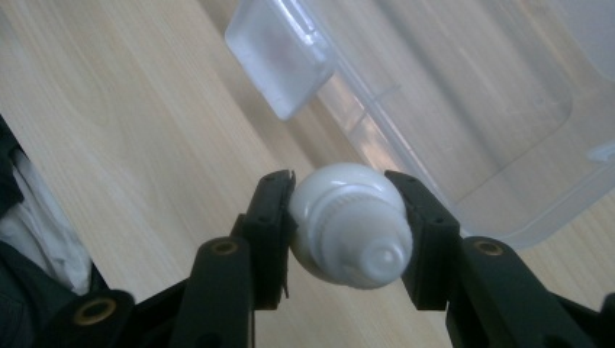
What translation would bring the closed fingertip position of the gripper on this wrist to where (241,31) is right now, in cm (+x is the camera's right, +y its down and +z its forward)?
(-4.9, -9.7, 8.0)

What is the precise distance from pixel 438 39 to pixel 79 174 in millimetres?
304

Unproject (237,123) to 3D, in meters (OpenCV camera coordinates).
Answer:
(-0.054, -0.040, 0.247)

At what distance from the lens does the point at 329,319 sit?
0.241m

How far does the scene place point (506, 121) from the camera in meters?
0.253

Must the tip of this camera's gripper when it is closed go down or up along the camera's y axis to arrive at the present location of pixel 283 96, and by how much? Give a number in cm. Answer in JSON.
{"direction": "up", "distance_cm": 5.6}

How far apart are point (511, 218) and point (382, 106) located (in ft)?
0.447

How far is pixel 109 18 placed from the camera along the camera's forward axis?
0.248m

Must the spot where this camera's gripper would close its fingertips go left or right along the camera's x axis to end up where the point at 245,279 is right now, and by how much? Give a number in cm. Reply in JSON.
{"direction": "left", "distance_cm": 2.1}

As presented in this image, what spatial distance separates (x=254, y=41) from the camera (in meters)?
0.192

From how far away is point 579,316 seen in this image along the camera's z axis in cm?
6.0

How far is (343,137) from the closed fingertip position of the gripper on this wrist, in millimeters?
143

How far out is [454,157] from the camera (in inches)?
9.86

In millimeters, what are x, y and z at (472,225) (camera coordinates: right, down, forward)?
(131, 40, 248)

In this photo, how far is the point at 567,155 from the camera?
25.3 cm

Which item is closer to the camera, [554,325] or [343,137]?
[554,325]

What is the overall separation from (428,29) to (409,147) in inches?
3.88

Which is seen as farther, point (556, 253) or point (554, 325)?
point (556, 253)

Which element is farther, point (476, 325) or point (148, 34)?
point (148, 34)

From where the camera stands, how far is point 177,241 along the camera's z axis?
24.0 cm

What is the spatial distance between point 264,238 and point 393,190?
0.037m

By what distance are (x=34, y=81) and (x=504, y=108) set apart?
0.374 meters

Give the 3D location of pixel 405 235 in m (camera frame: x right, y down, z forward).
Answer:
(0.021, 0.013, 0.068)

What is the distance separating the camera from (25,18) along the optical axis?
247mm

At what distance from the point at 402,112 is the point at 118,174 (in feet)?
0.746
